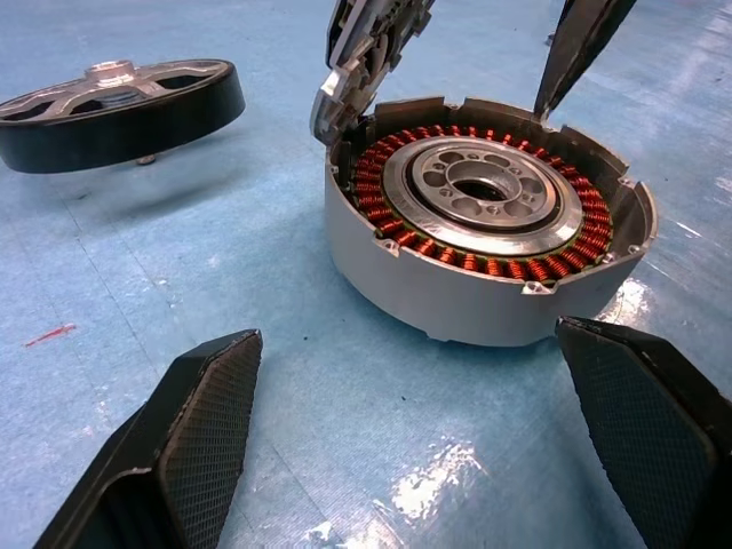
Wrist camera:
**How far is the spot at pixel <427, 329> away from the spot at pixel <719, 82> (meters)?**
0.324 m

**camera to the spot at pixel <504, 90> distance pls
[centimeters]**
25.1 cm

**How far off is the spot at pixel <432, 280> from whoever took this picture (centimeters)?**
9.8 cm

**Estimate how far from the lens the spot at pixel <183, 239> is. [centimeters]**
14.6 cm

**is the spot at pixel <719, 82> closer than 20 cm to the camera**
no

